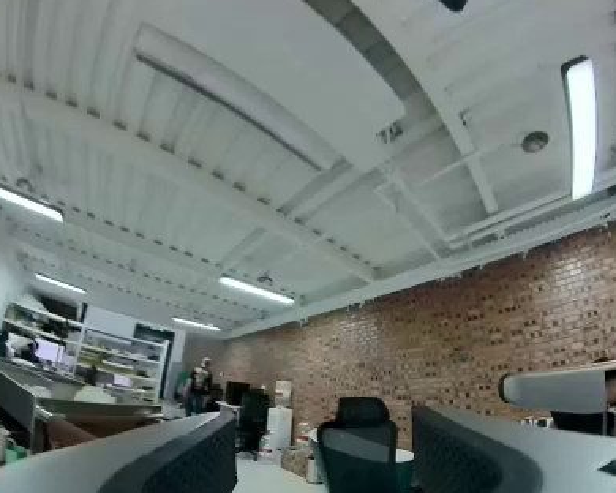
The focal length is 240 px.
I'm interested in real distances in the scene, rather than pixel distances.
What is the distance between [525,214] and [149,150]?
138.87 inches

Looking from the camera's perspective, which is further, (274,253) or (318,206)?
(274,253)

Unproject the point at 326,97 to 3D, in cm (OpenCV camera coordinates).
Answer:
(8.9, -85.5, 129.0)

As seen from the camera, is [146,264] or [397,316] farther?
[146,264]

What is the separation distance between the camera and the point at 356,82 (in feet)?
3.95

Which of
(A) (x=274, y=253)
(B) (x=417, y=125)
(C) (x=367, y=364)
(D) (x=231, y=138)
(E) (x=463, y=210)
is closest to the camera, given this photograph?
(B) (x=417, y=125)

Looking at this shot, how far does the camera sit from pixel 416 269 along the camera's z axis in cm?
300.0

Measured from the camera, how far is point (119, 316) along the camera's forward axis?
4640mm

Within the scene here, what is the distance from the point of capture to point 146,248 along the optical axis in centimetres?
319.7

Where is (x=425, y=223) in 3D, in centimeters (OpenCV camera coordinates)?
(133.7, -29.6, 256.8)

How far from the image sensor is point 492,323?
1962 mm

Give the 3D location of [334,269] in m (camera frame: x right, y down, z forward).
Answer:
(0.398, 0.347, 3.643)

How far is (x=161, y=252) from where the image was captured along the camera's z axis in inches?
131.10

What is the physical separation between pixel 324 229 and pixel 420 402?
230.6 centimetres

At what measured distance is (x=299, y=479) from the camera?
220.6 cm

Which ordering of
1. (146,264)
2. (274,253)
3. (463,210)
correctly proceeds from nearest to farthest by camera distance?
(463,210) → (274,253) → (146,264)

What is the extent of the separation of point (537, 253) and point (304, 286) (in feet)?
11.56

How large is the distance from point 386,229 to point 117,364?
6.04m

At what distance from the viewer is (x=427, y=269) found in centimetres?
285.1

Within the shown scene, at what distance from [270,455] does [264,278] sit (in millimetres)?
2744

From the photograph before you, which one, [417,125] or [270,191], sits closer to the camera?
[417,125]

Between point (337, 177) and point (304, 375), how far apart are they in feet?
10.48

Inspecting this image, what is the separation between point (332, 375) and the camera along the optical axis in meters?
3.22
